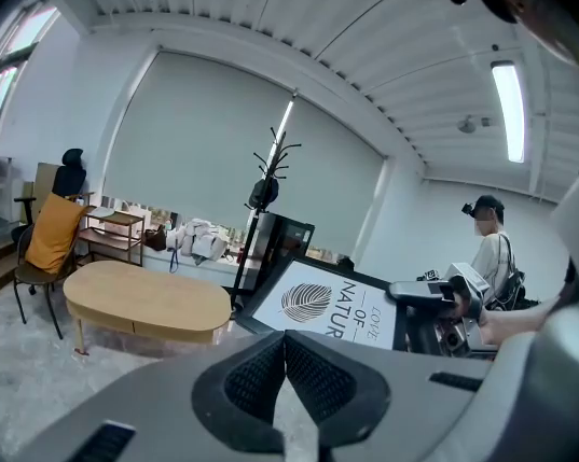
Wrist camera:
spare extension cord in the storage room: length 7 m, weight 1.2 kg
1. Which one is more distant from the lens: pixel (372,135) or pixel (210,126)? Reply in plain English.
Of pixel (372,135) and pixel (210,126), the one sitting further away is pixel (372,135).
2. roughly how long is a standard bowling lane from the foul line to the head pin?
it's about 18 metres, or 60 feet.
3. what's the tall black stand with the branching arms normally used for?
hanging coats and hats
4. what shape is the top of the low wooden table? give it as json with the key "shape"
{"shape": "oval"}
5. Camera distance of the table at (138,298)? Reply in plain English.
The z-distance from the camera to the table at (138,298) is 0.6 metres.
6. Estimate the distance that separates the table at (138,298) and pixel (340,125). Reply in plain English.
The direct distance between the table at (138,298) and pixel (340,125) works out to 2.7 metres.
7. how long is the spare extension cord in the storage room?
7 m
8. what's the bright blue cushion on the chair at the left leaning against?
the cushion on that chair is actually orange-yellow, not blue.
